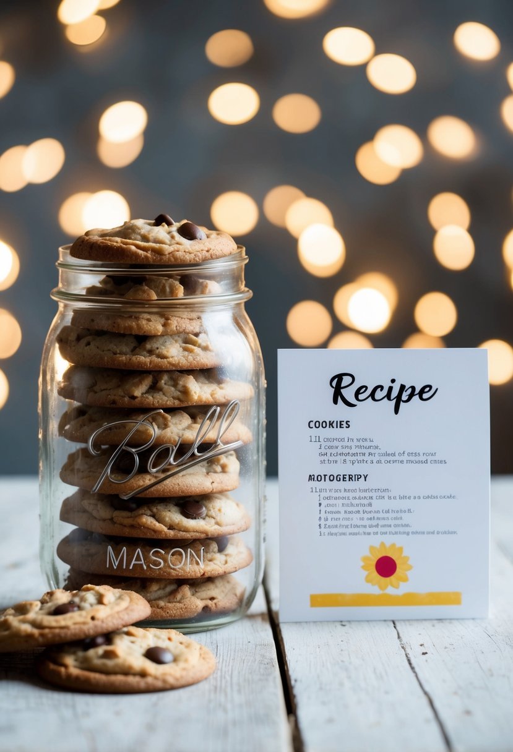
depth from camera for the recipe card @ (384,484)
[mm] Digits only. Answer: 609
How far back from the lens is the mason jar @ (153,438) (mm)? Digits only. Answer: 575
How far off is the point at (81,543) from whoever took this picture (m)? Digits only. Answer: 0.600
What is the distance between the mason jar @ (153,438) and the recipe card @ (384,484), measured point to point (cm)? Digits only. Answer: 11.3
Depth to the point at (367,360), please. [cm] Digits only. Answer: 61.1
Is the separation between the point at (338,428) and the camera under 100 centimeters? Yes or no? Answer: Yes
